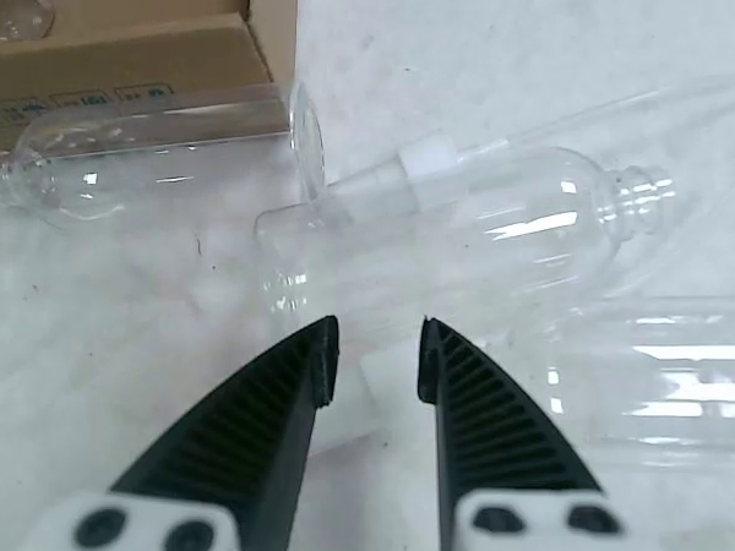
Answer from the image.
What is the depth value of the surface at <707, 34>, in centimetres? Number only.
21.8
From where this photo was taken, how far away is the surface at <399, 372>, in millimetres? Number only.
176
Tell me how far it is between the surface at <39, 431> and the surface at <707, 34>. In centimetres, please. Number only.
28.4
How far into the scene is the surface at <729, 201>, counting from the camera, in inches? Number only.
7.3
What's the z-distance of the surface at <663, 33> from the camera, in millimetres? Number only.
221
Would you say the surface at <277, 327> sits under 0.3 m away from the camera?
yep
